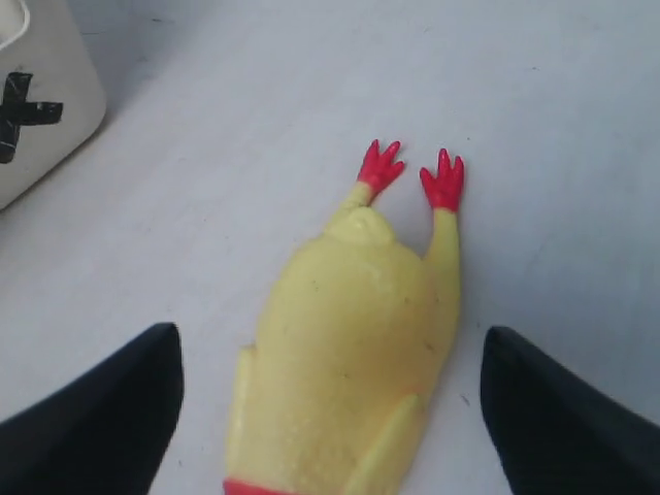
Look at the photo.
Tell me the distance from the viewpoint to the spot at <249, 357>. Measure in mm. 207 millimetres
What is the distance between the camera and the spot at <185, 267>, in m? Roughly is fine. 0.30 metres
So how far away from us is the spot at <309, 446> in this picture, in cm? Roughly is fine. 18 centimetres
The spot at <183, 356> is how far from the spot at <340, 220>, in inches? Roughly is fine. 5 inches
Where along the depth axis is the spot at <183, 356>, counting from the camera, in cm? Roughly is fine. 27 centimetres
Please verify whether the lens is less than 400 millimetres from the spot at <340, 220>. Yes
